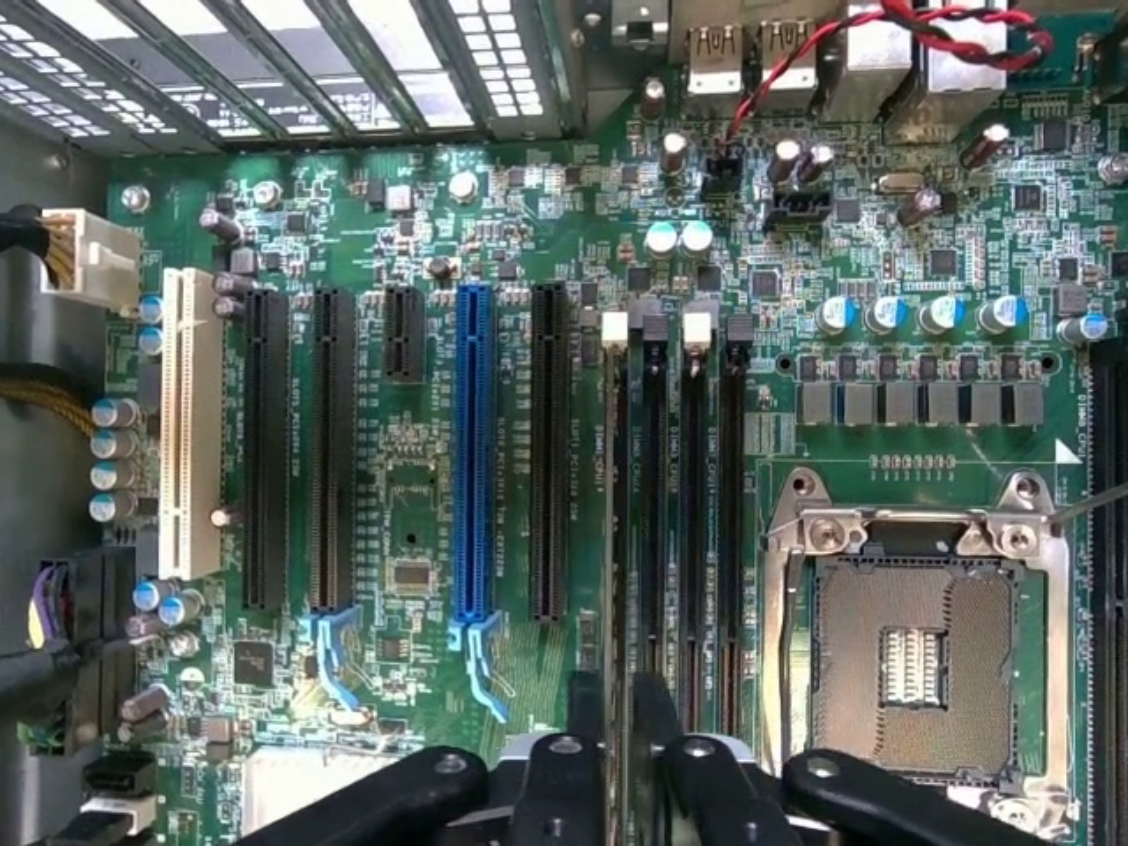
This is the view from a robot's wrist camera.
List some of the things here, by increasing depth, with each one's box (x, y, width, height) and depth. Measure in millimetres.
1. green motherboard: [111, 81, 1017, 765]; 187 mm
2. white power connector: [41, 208, 100, 104]; 190 mm

